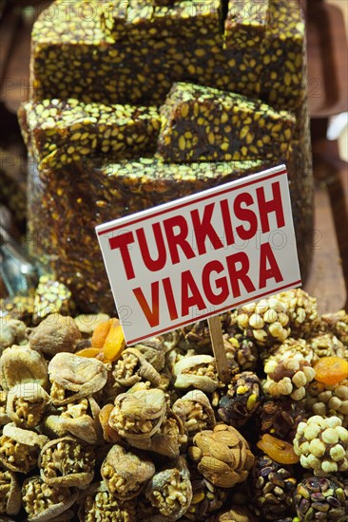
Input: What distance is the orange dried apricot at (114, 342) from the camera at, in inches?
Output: Close to 36.7 in.
